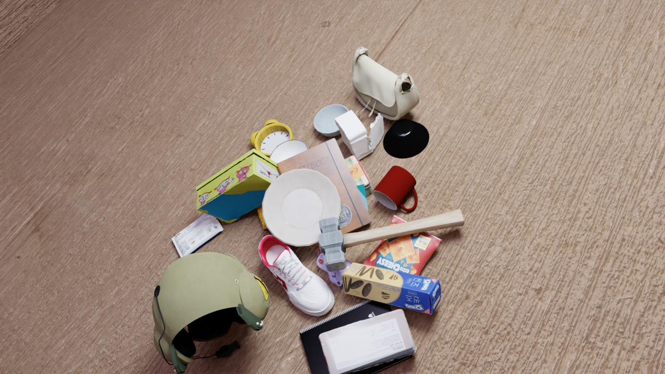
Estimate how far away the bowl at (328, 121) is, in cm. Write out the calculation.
Opposite edges: (336, 104), (325, 136)
Actual size ≈ 9.8 cm
Size in pixels = sqrt((336 - 325)^2 + (136 - 104)^2) = 34 px
Focal length ≈ 480 px
Distance from the camera = focal length * actual size / size in pixels = 480 * 9.8 / 34 = 138.4 cm
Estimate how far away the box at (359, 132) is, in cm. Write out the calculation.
Opposite edges: (336, 124), (384, 124)
Actual size ≈ 12.7 cm
Size in pixels = 384 - 336 = 48 px
Distance from the camera = focal length * actual size / size in pixels = 480 * 12.7 / 48 = 127.0 cm
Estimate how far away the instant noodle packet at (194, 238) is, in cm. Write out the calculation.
Opposite edges: (176, 250), (217, 219)
Actual size ≈ 14.0 cm
Size in pixels = sqrt((217 - 176)^2 + (250 - 219)^2) = 51 px
Distance from the camera = focal length * actual size / size in pixels = 480 * 14.0 / 51 = 131.8 cm
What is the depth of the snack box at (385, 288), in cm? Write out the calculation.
Opposite edges: (341, 275), (441, 297)
Actual size ≈ 21.6 cm
Size in pixels = sqrt((441 - 341)^2 + (297 - 275)^2) = 102 px
Distance from the camera = focal length * actual size / size in pixels = 480 * 21.6 / 102 = 101.6 cm
